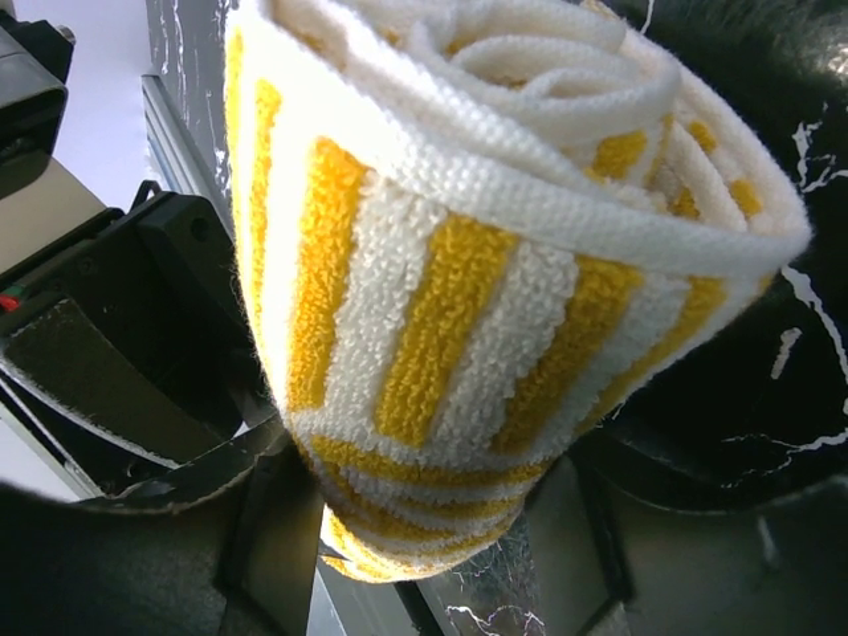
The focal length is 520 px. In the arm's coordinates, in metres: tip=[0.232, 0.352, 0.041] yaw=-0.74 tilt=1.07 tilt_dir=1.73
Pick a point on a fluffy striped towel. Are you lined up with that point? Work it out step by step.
Fluffy striped towel: at (501, 211)
Spot straight below the gripper: (504, 367)
Gap right in the picture ~ 0.075 m
Gap up in the picture ~ 0.057 m
Picture right, in the arm's axes = (cos(yaw), sin(yaw)) = (cos(-0.74), sin(-0.74)) = (0.738, -0.674)
Picture up, in the arm's axes = (-sin(yaw), cos(yaw)) = (0.674, 0.738)
Move = gap right * picture right + gap up * picture up = 0.075 * (0.738, -0.674) + 0.057 * (0.674, 0.738) = (0.094, -0.008) m
Target = tip + move = (0.232, 0.352) + (0.094, -0.008) = (0.326, 0.344) m
Distance to move = sqrt(0.094**2 + (-0.008)**2) = 0.094 m
Lined up (within 0.02 m)? 0.094 >= 0.02, so no
